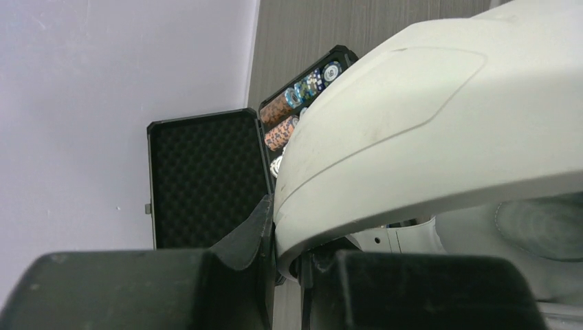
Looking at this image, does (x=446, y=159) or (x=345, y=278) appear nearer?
(x=345, y=278)

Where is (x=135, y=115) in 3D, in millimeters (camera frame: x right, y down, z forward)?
(-293, -96, 554)

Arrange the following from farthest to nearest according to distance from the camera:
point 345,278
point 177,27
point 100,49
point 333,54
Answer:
point 177,27 > point 100,49 > point 333,54 > point 345,278

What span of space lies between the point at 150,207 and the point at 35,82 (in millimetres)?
258

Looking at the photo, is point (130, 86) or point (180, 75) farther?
point (180, 75)

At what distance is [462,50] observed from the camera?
0.070 m

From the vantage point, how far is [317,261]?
71mm

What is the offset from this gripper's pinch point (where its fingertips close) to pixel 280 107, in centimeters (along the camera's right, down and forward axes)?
(-1.7, -12.2, 37.3)

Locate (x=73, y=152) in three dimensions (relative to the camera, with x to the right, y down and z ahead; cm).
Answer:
(-36.2, -2.3, 49.0)

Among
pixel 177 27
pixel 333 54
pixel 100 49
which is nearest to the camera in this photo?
pixel 333 54

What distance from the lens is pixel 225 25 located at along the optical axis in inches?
26.92

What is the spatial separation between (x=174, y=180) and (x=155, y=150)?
6.6cm

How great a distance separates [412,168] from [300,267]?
5.0 cm

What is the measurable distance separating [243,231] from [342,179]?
3.8 cm

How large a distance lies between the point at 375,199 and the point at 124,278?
54mm

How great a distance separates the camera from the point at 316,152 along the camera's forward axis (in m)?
0.092

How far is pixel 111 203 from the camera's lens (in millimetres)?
530

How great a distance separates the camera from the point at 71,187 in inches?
19.22

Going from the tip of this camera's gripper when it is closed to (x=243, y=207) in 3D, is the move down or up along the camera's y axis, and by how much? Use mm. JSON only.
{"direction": "down", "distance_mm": 55}

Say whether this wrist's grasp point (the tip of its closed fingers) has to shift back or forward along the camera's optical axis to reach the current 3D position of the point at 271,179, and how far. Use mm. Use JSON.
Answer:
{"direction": "forward", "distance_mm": 386}

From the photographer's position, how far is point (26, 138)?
0.448 m

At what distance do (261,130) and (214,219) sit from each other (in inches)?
7.35

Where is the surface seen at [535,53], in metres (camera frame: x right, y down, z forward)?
(0.051, -0.024, 0.062)

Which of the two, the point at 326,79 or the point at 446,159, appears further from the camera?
the point at 326,79

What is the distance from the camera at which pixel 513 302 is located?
3.0cm

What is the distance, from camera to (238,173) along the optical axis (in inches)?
21.97

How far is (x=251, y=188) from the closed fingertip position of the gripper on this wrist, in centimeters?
40.6
